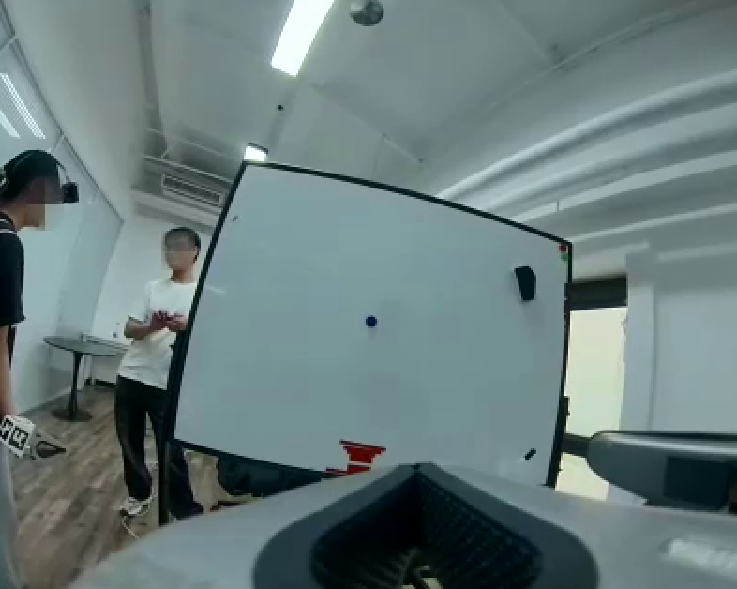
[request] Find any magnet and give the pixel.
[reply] (x=370, y=323)
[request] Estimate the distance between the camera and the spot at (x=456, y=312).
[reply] Roughly 83.5 cm.
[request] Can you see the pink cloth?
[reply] no
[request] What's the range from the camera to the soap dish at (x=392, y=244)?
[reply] I'd need a view that shows the soap dish, and this one doesn't.
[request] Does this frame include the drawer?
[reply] no
